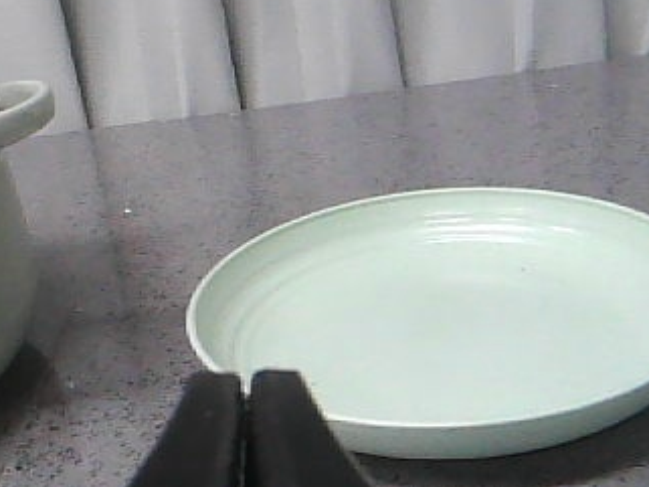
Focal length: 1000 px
If the green plate located at [470, 310] is moved to line up with the still gripper, must that move be to the right? no
Along the gripper's pointing axis, does a displacement of 10 cm bring the fingertips beyond the plane level with the green plate located at [470, 310]? no
